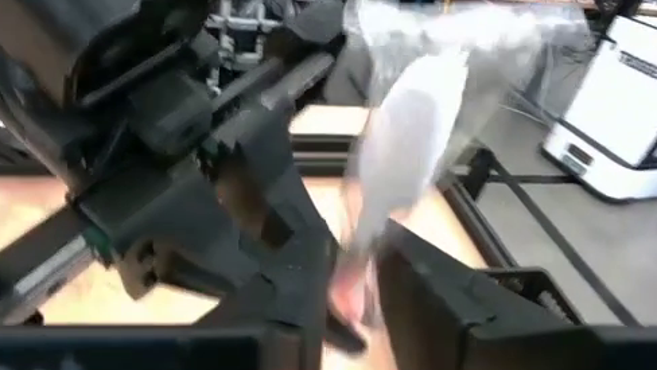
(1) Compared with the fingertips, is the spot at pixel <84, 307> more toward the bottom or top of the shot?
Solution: The spot at pixel <84, 307> is nearer the bottom of the shot than the fingertips.
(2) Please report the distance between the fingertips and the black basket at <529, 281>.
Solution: It's 0.357 meters.
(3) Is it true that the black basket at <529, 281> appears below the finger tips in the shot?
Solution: Yes.
